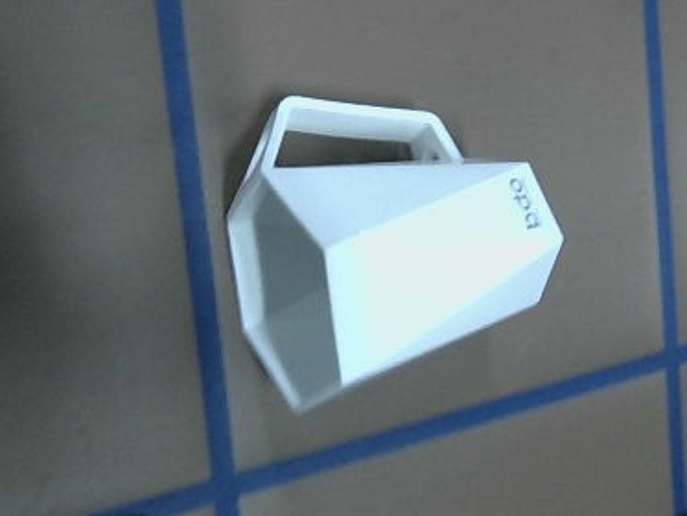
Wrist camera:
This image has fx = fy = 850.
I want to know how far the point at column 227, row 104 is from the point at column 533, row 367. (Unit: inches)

about 7.5 inches

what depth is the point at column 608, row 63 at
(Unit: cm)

about 40.6 centimetres

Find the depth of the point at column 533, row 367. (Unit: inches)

about 15.9 inches

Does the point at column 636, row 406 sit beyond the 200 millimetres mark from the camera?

yes

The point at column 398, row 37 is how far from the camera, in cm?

about 35.4 centimetres

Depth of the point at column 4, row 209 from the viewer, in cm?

about 29.4 centimetres

